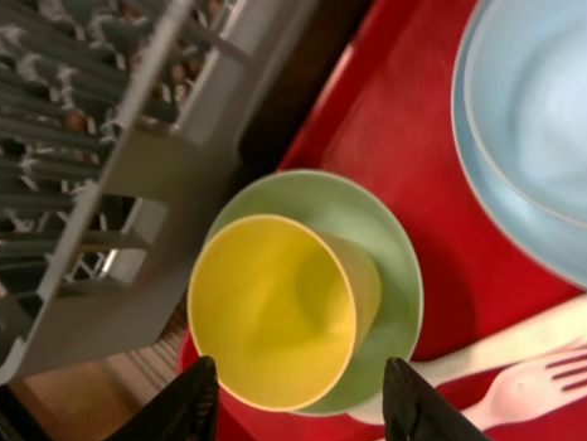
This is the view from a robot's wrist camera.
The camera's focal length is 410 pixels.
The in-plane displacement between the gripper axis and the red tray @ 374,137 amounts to 4 centimetres right and 2 centimetres up.
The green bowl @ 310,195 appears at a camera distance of 22 centimetres.
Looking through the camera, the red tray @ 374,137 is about 23 centimetres away.
